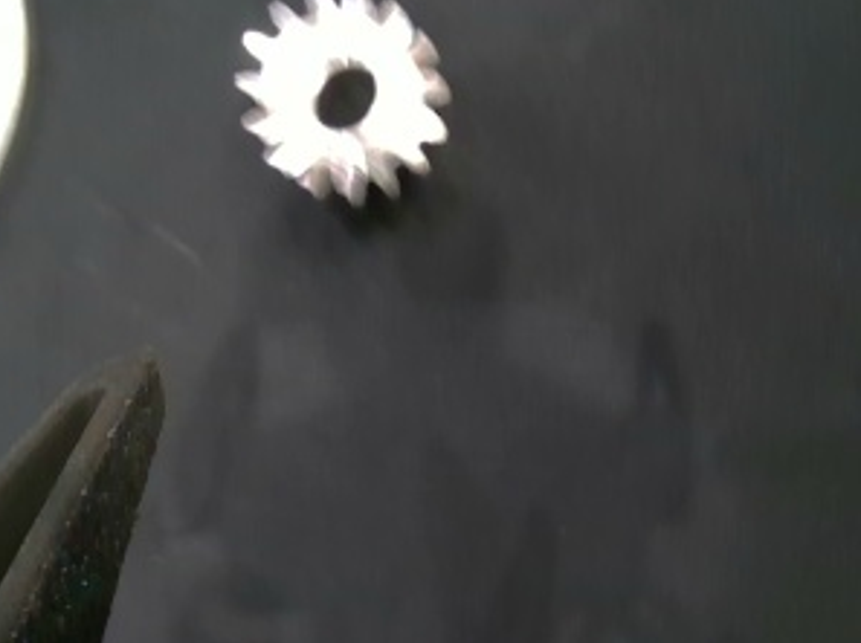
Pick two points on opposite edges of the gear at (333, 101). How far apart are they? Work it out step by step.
Physical size ~ 4.1 cm
Endpoints: (267, 160), (415, 29)
Size in pixels = sqrt((415 - 267)**2 + (160 - 29)**2) = 198 px
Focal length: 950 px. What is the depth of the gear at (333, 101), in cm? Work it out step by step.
Distance from the camera = focal length * physical size / size in pixels = 950 * 4.1 / 198 = 19.7 cm
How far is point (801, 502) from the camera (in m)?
0.244
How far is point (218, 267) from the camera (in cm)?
22.5
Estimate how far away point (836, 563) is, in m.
0.249
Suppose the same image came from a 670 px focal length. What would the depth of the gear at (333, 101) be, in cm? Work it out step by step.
Distance from the camera = focal length * physical size / size in pixels = 670 * 4.1 / 198 = 13.9 cm
